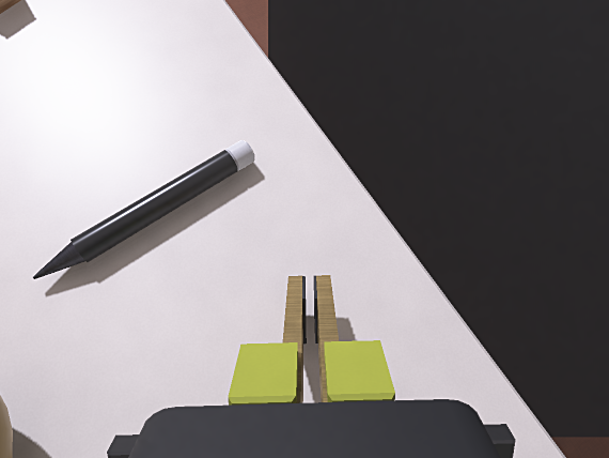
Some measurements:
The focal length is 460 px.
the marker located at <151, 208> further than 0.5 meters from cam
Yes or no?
no
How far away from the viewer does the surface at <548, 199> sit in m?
0.541
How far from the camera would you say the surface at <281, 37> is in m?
0.977
